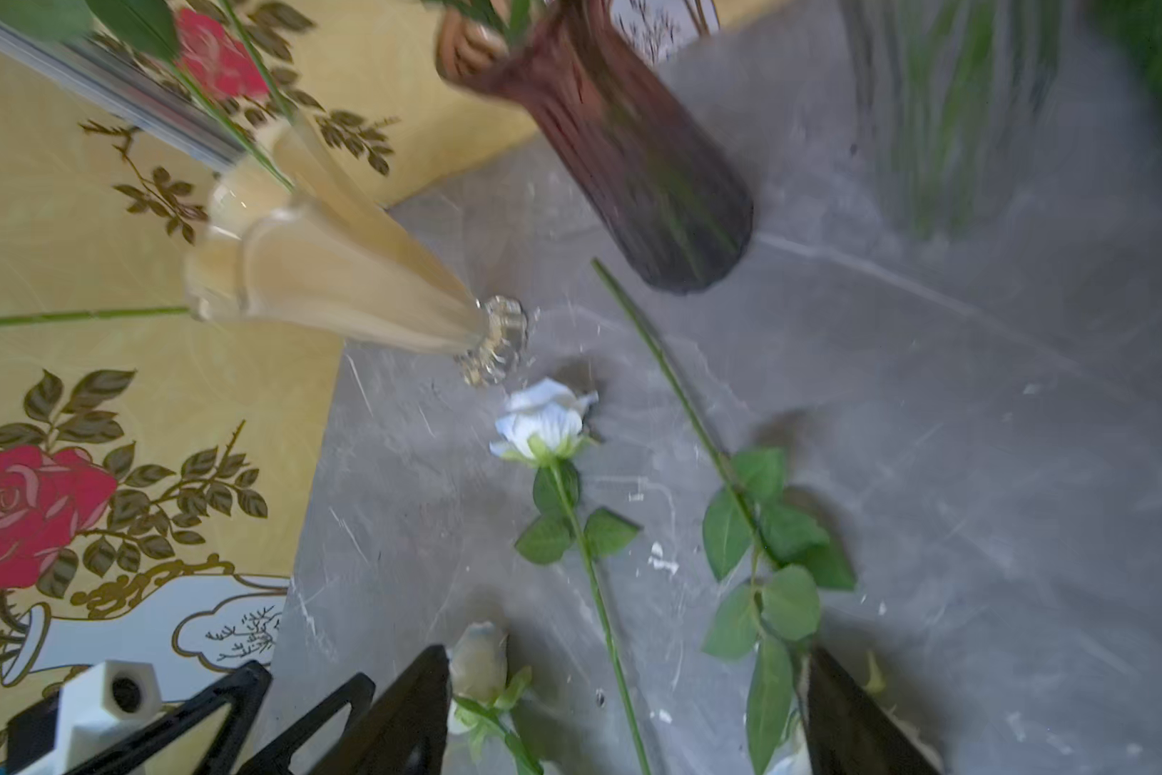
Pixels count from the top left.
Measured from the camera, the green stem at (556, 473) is 388 mm away.
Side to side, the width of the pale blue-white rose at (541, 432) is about 63 mm.
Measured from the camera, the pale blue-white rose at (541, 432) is 363 mm away.
